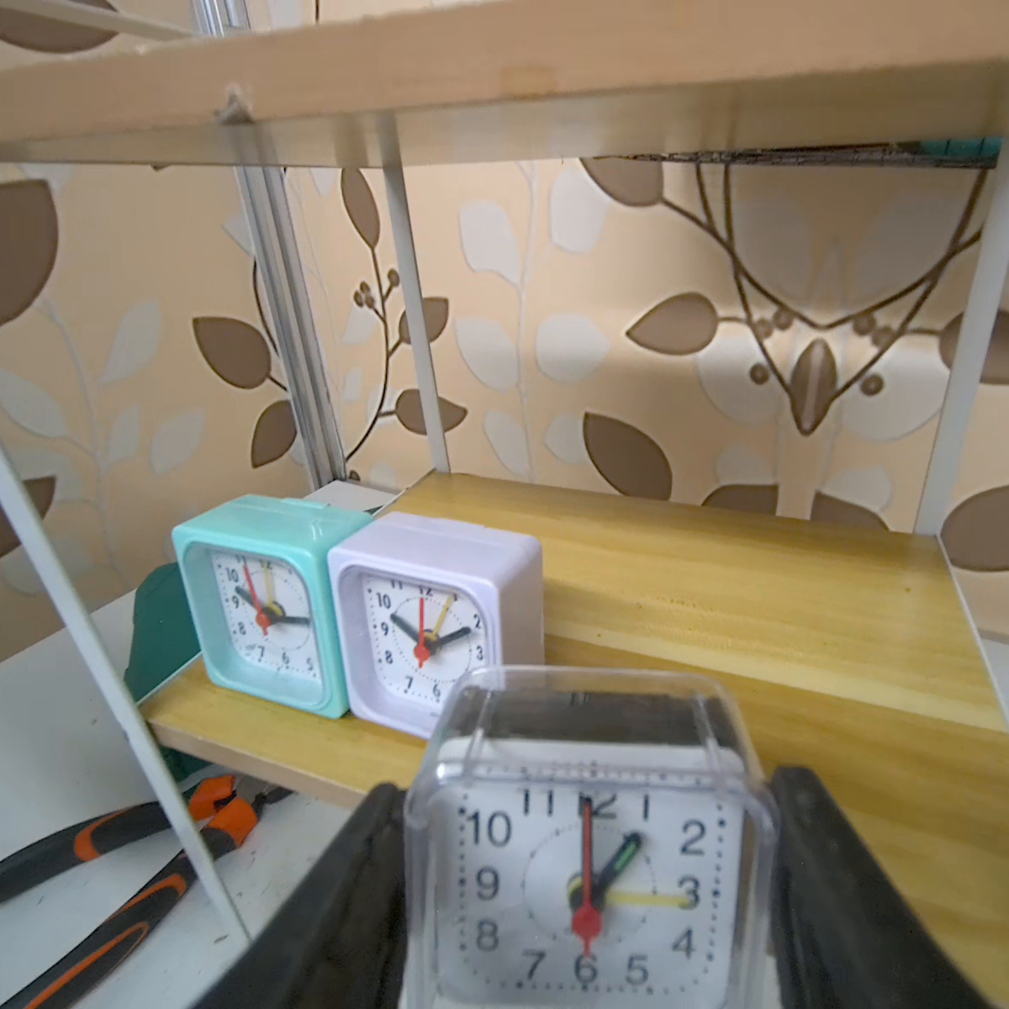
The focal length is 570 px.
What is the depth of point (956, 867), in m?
0.146
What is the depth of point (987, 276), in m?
0.231
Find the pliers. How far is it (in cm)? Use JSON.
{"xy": [81, 842], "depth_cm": 31.3}
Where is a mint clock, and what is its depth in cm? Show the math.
Location: (250, 548)
Endpoints: (252, 694), (275, 498)
Apparent size = √((275 - 252)² + (694 - 498)²) = 197 px
Actual size ≈ 6.7 cm
Distance from the camera = focal length · actual size / apparent size = 570 · 6.7 / 197 = 19.4 cm
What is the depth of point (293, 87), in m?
0.088
